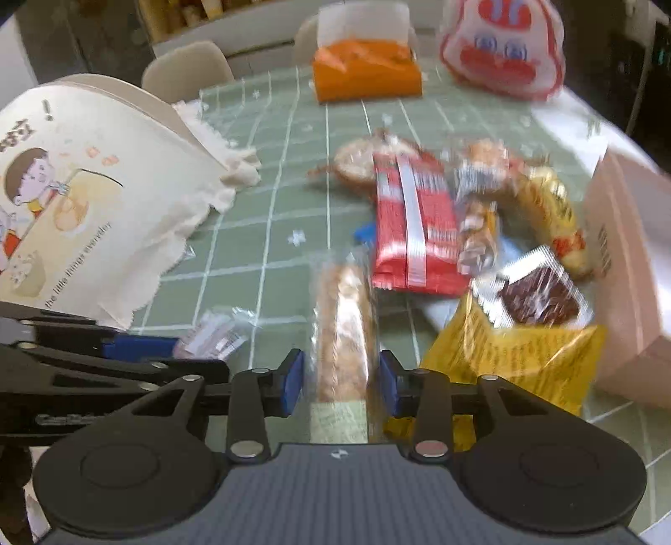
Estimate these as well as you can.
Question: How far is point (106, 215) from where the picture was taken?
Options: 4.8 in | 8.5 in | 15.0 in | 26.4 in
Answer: 8.5 in

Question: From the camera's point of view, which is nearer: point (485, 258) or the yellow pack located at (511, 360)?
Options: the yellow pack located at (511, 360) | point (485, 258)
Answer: the yellow pack located at (511, 360)

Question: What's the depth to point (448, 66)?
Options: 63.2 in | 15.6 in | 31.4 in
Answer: 15.6 in

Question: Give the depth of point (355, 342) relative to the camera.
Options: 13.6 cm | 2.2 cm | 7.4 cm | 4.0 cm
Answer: 13.6 cm

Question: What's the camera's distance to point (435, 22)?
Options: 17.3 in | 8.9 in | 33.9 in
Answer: 33.9 in

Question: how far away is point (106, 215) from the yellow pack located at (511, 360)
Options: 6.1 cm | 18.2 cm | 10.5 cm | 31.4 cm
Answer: 31.4 cm

